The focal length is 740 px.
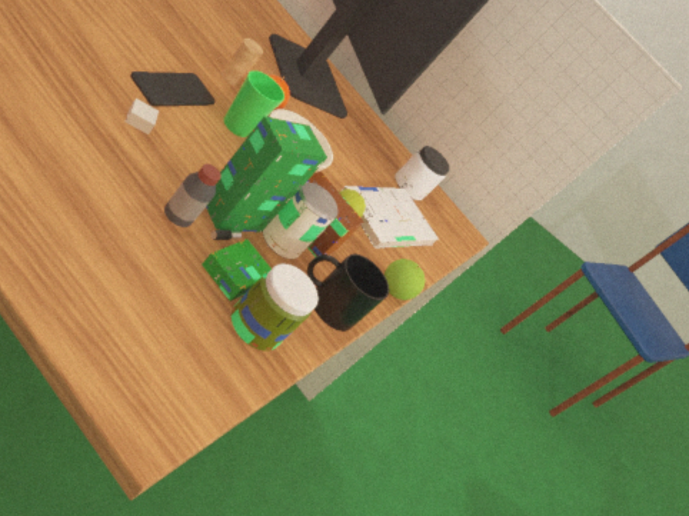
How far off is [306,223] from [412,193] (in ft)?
1.655

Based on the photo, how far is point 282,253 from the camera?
116.0 centimetres

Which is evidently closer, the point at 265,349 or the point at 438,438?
the point at 265,349

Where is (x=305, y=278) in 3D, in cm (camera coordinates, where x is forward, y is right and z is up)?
(100.1, -5.4, -2.7)

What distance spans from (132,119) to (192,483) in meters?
0.941

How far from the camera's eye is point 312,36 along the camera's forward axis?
5.989 feet

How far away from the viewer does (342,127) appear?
159.4 centimetres

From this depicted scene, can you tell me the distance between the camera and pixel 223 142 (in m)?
1.269

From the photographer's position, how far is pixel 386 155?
1.649 meters

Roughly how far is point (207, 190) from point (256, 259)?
0.416ft

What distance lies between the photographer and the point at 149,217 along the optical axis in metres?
1.031

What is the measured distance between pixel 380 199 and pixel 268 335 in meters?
0.557

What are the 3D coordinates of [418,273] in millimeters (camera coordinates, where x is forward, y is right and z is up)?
(1274, 126, -27)

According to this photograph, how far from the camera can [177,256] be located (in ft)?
3.345

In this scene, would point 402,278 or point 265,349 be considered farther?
point 402,278

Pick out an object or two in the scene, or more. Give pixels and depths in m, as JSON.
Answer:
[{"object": "cylinder", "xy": [242, 62], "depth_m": 1.377}, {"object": "box", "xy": [265, 175], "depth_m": 1.045}, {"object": "block", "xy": [142, 116], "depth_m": 1.128}]

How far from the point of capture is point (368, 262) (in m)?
1.161

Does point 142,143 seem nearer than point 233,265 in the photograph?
No
